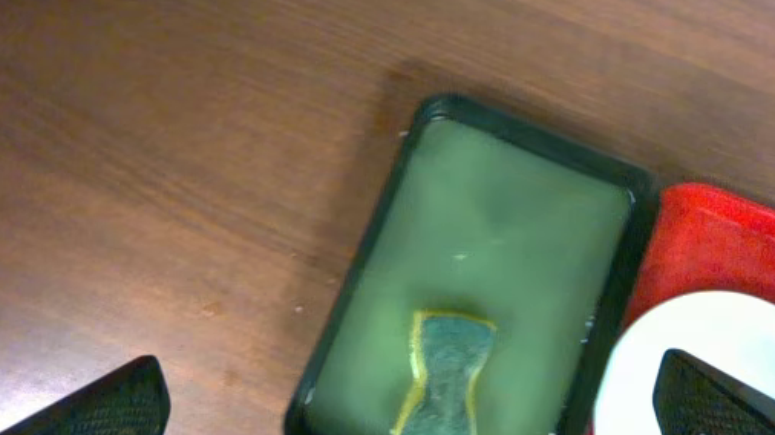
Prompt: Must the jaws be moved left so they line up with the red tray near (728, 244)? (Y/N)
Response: N

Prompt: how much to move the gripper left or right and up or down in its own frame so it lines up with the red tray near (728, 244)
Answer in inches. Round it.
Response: 10 inches right, then 5 inches down

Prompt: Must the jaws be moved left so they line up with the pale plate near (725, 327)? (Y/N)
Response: N

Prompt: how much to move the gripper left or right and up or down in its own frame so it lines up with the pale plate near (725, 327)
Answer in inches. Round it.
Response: 9 inches right, then 7 inches down

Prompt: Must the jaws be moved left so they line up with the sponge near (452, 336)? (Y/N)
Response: N

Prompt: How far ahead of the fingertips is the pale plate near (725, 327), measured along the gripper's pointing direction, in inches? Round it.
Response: 9 inches

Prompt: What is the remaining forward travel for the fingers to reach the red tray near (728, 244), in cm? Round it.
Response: 26 centimetres

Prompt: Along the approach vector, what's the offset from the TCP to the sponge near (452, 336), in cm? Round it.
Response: 20 centimetres

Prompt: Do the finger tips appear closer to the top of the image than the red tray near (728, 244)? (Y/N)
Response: N

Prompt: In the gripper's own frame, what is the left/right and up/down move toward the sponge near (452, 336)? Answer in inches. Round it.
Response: 1 inch right, then 6 inches down

